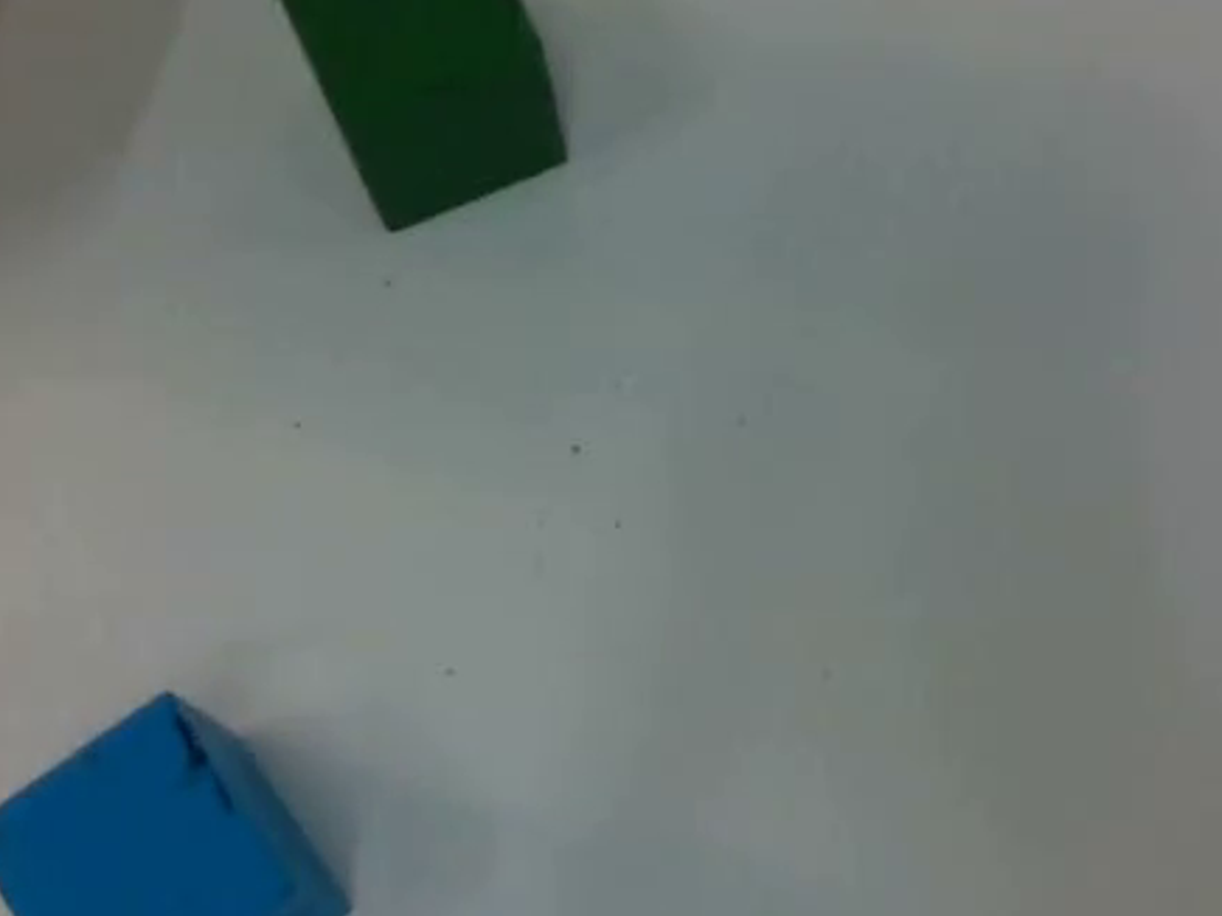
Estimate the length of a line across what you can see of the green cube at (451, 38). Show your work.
Actual size ~ 4.8 cm
Endpoints: (325, 97), (524, 4)
Apparent size = sqrt((524 - 325)**2 + (97 - 4)**2) = 220 px
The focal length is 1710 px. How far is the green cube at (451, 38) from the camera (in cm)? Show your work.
Depth = focal length * actual size / apparent size = 1710 * 4.8 / 220 = 37.3 cm
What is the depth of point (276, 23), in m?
0.441
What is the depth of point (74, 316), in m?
0.424
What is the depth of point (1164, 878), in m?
0.377
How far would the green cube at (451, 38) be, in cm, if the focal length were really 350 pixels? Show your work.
Depth = focal length * actual size / apparent size = 350 * 4.8 / 220 = 7.6 cm
